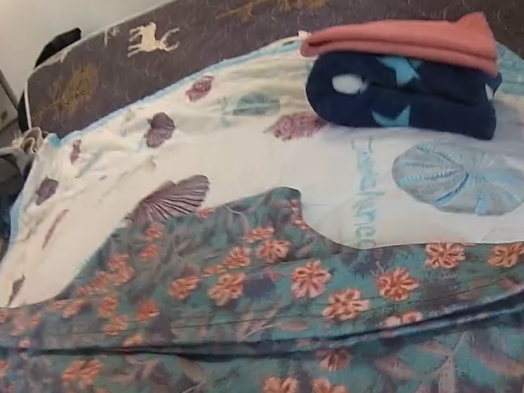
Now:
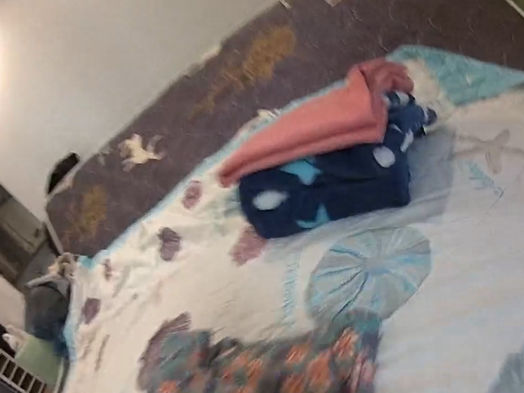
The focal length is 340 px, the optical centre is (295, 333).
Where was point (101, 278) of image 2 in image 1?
[65, 159]
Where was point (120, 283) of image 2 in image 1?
[87, 165]
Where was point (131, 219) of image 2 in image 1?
[117, 104]
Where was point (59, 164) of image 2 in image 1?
[60, 37]
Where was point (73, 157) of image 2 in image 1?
[77, 33]
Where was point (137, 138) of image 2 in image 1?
[152, 26]
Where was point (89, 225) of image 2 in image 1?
[69, 103]
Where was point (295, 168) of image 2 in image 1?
[395, 64]
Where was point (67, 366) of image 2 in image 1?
[4, 248]
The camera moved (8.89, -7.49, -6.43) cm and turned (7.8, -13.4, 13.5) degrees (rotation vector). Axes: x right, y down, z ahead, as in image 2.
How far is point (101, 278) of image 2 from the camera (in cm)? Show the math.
In image 1: (65, 159)
Lens distortion: too large to triangulate
Depth ≈ 112.7 cm
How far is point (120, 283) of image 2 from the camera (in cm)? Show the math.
In image 1: (87, 165)
Lens distortion: too large to triangulate
Depth ≈ 100.0 cm
